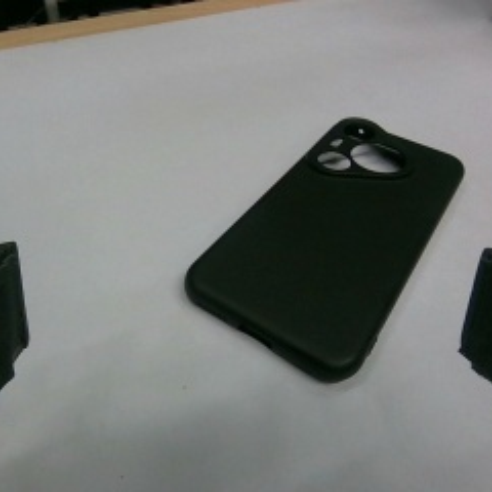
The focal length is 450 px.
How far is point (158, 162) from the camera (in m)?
0.26
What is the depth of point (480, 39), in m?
0.39
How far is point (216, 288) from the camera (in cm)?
18.0
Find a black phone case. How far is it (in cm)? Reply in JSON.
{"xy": [300, 275], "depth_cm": 18.5}
